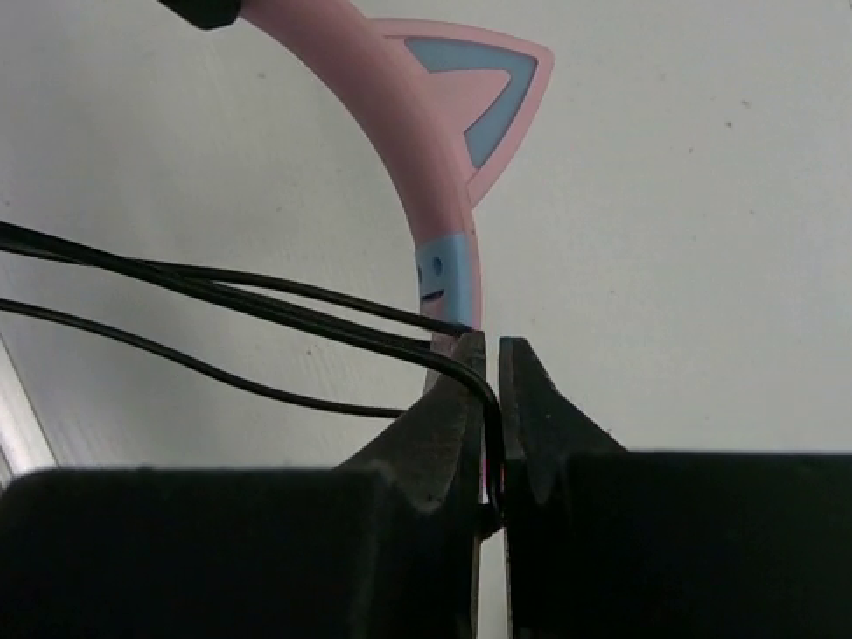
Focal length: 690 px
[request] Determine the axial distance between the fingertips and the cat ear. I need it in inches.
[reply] 3 in.
